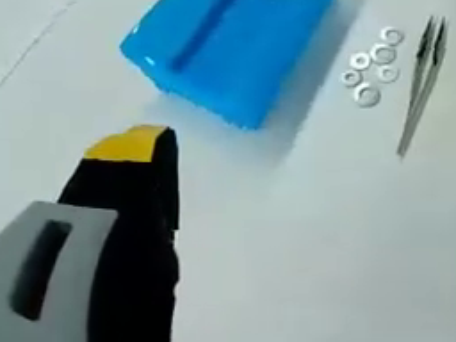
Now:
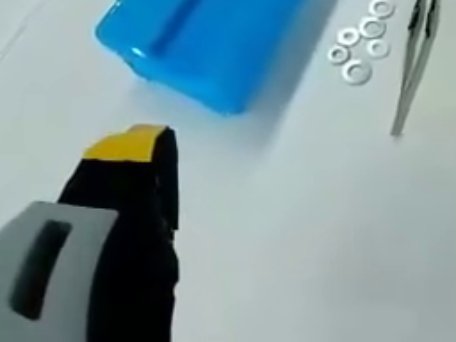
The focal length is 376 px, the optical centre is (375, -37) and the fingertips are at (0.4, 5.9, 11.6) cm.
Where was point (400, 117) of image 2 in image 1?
[406, 138]
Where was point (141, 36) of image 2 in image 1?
[163, 52]
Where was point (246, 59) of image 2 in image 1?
[263, 78]
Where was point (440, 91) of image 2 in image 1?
[447, 115]
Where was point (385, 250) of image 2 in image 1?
[390, 261]
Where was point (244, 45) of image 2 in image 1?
[263, 67]
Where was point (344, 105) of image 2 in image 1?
[355, 126]
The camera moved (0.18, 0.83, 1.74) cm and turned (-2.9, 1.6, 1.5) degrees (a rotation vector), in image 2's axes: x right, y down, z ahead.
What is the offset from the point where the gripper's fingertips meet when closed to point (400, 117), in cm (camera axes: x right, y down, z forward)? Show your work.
Match in image 1: (406, 138)
Lens distortion: too large to triangulate
Estimated depth ~ 21.4 cm
Right of the camera ~ 1.5 cm
Down from the camera ~ 9.4 cm
From the fingertips = (right, down, depth) - fingertips = (1.5, 9.4, 21.4) - (0.4, 5.9, 11.6) = (1.1, 3.5, 9.8) cm
Between the fingers? no
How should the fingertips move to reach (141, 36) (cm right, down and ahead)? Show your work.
Match in image 1: (163, 52)
Lens distortion: too large to triangulate
Estimated depth ~ 25.3 cm
Right of the camera ~ -18.6 cm
Down from the camera ~ 5.8 cm
From the fingertips = (right, down, depth) - fingertips = (-18.6, 5.8, 25.3) - (0.4, 5.9, 11.6) = (-19.0, -0.1, 13.7) cm
Between the fingers? no
